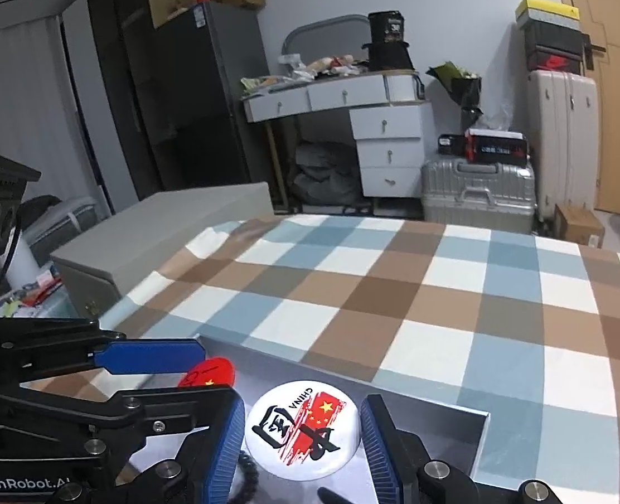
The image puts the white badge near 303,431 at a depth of 0.11 m.
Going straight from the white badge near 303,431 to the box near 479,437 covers 0.08 m.
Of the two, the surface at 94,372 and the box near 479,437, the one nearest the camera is the box near 479,437.
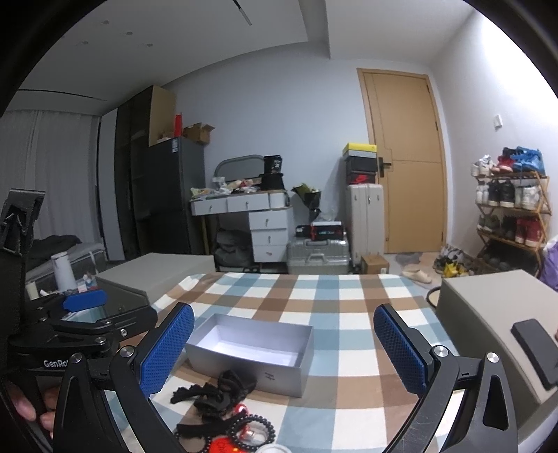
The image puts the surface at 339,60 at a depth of 1.75 m.
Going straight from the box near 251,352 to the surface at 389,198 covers 2.16 m.
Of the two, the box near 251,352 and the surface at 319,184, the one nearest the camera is the box near 251,352.
